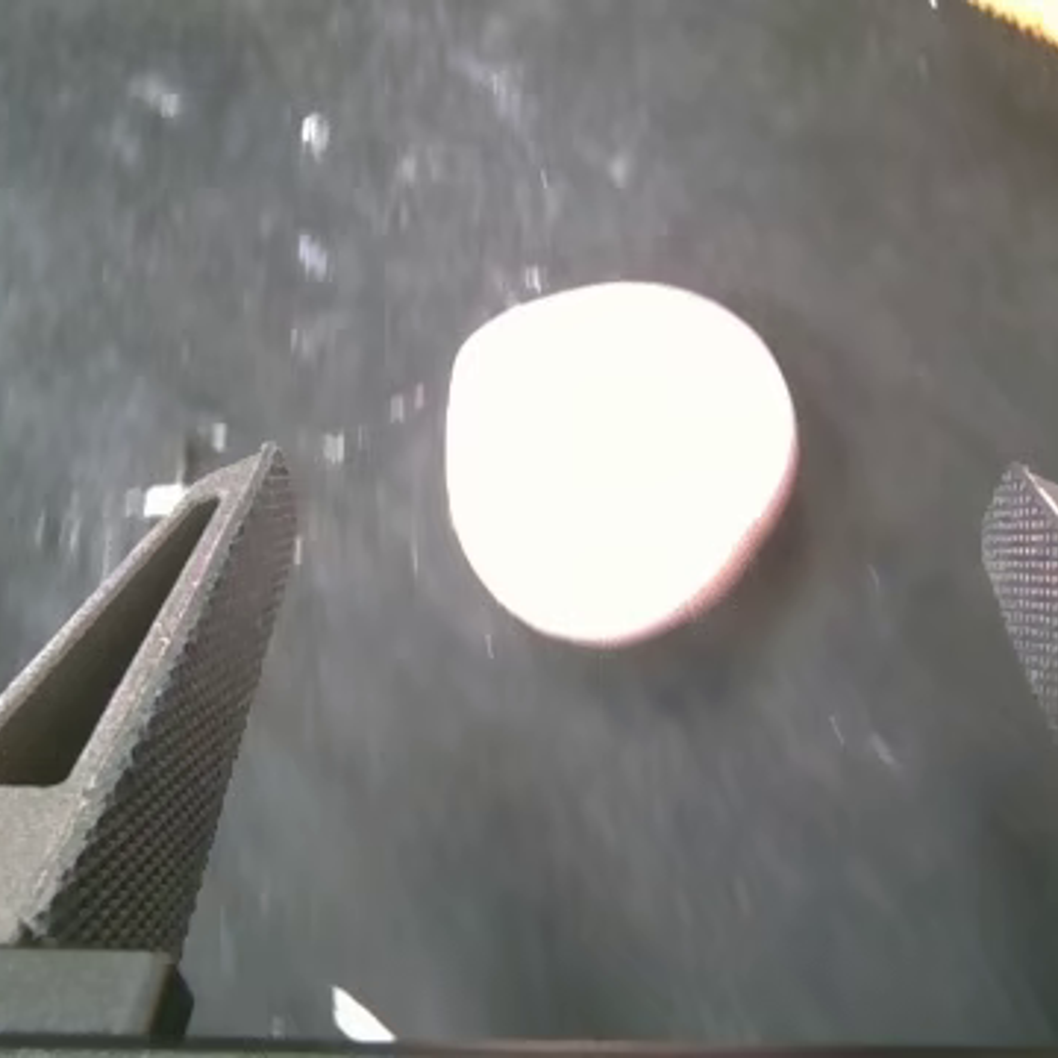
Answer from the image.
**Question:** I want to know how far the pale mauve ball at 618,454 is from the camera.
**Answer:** Around 17.3 cm.

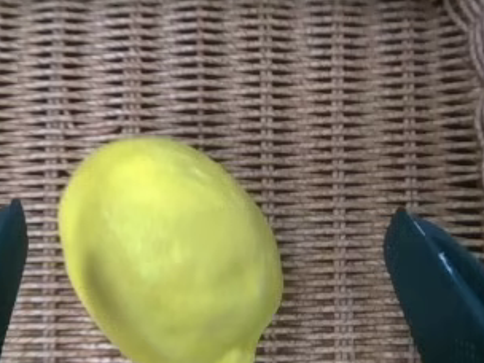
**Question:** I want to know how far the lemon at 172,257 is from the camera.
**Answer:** Around 14.3 cm.

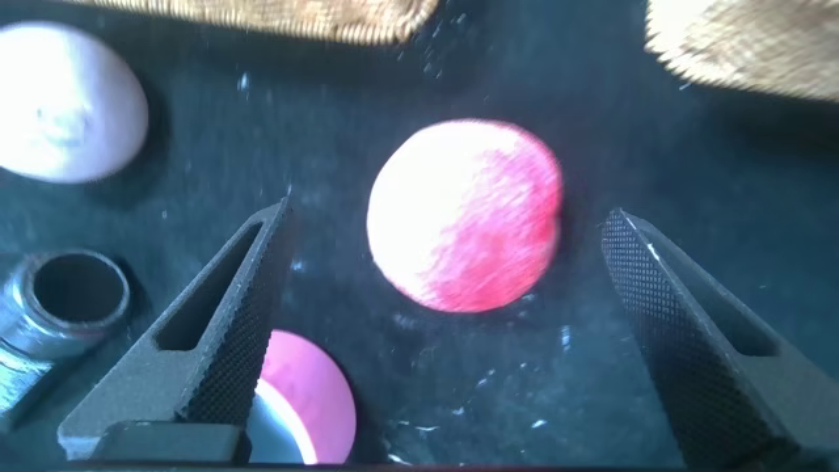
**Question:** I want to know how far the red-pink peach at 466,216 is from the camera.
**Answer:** Around 12.1 cm.

